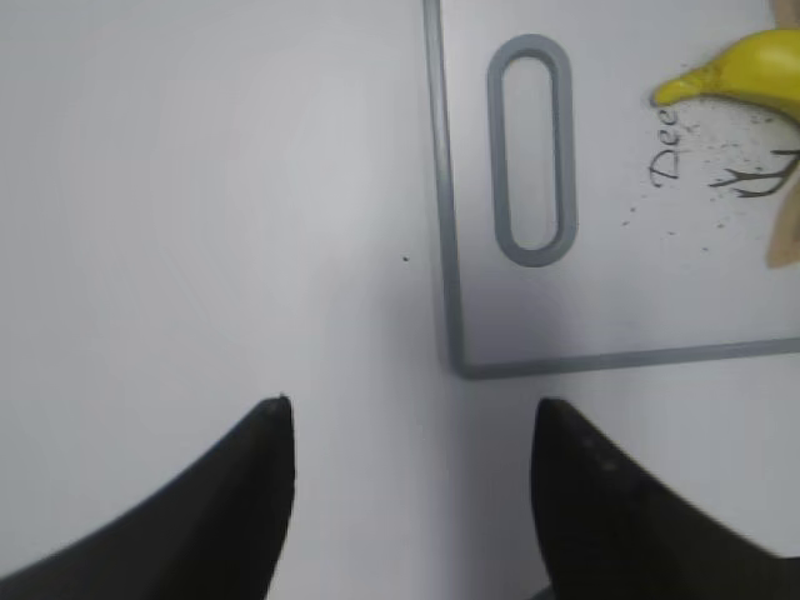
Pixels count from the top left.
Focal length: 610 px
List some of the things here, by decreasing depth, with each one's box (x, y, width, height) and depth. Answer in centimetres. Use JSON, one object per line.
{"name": "white plastic tray", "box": [426, 0, 374, 378], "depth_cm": 30.8}
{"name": "yellow banana", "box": [652, 29, 148, 239], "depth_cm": 26.6}

